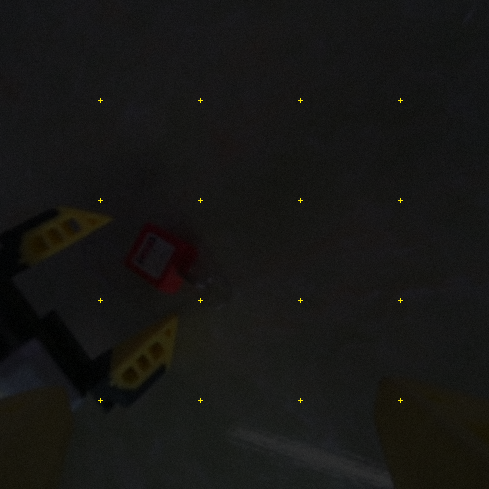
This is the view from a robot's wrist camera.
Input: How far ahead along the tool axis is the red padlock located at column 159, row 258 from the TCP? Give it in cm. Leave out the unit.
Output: 19
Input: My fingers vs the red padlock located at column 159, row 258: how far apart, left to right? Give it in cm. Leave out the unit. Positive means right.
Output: -4
